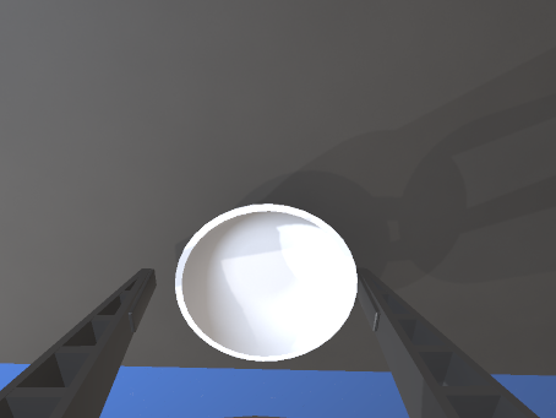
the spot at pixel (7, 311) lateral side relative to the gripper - Left
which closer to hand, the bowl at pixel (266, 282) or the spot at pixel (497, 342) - The bowl
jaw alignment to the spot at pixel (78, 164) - 8.1 cm left, then 4.9 cm up
